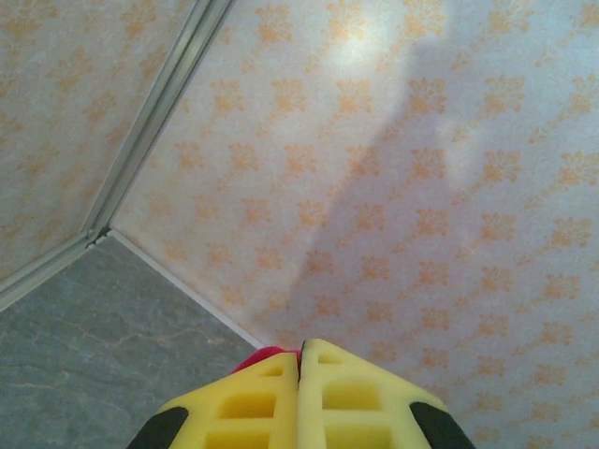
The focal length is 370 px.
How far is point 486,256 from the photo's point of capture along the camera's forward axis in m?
0.564

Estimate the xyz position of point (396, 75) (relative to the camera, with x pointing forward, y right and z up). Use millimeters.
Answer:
(479, 133, 196)

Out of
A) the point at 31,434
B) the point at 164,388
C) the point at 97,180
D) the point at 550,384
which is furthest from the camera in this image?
the point at 550,384

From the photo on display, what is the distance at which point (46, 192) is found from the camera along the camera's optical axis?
0.486 metres

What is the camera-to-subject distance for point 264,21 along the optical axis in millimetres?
487

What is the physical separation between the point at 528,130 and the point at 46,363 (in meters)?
0.704

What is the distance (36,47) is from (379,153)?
0.409 metres

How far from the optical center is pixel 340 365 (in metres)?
0.072

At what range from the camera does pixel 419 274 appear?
0.605m

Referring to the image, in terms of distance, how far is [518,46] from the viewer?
0.433 metres

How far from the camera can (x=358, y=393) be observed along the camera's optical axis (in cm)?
6.7

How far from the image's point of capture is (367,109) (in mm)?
508

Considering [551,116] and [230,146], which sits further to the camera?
[230,146]

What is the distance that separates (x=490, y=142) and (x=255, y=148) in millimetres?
333

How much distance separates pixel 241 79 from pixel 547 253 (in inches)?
20.32

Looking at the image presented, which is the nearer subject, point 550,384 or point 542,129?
point 542,129

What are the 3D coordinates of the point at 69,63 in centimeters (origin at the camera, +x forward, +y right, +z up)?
(34.9, -21.6, 15.5)
